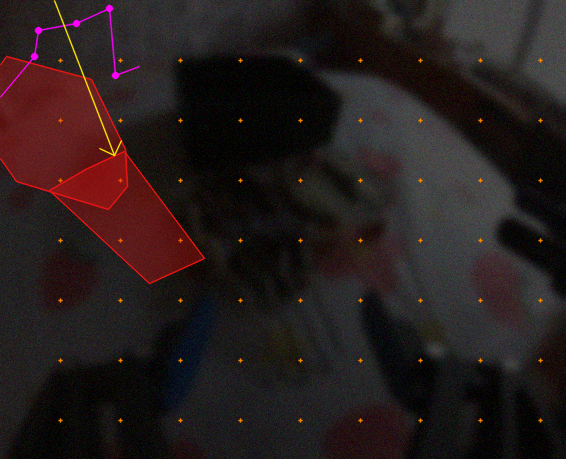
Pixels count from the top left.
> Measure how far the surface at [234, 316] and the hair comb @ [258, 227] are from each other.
I get 5.2 centimetres.
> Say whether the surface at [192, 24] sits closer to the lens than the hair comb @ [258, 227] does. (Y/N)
N
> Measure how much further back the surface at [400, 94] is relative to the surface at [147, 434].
The gap is 36.5 centimetres.
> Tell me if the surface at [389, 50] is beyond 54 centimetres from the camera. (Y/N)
Y
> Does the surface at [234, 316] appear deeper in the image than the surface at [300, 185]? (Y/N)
N
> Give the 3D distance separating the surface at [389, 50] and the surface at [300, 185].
About 160.4 centimetres.
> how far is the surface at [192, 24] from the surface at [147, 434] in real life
Looks like 214.1 centimetres.
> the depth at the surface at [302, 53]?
That's 125.0 centimetres.
